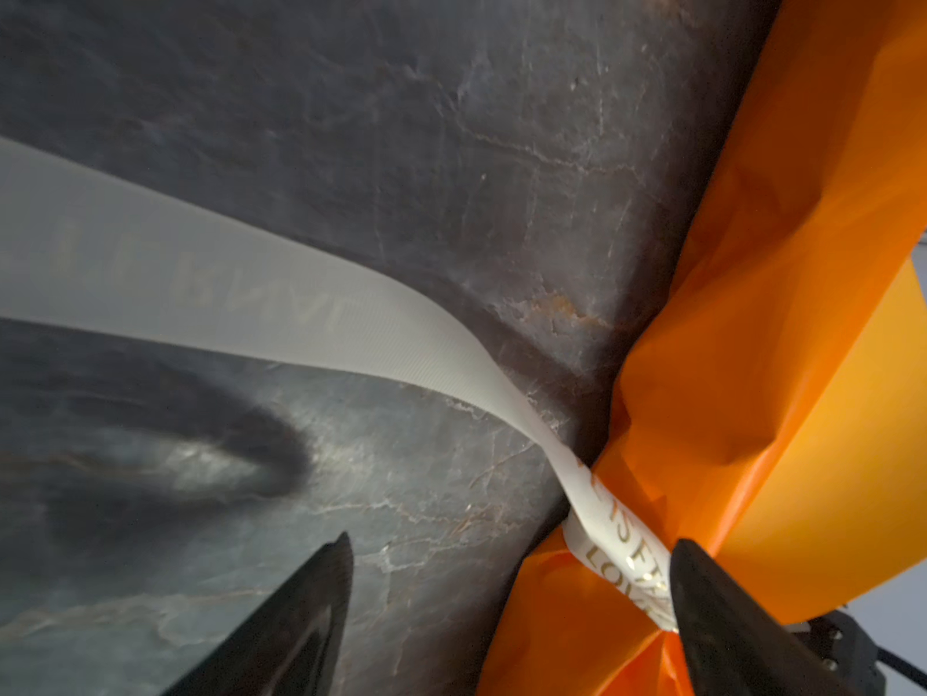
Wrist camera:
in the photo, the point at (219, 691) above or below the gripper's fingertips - Below.
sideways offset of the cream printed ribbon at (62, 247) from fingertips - Left by 71 mm.
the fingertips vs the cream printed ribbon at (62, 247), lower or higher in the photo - Lower.
